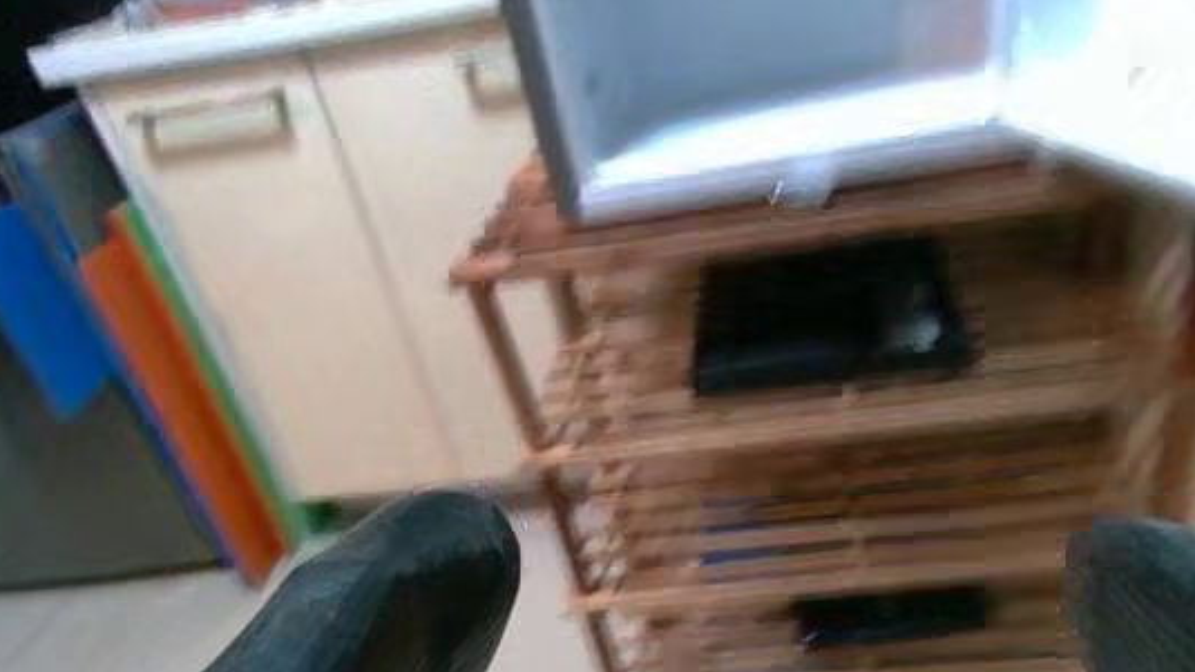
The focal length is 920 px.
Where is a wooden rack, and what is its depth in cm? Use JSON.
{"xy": [706, 510], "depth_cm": 101.7}
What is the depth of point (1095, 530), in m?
0.096
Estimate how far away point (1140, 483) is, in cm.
86.5
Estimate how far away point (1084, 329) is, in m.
0.847
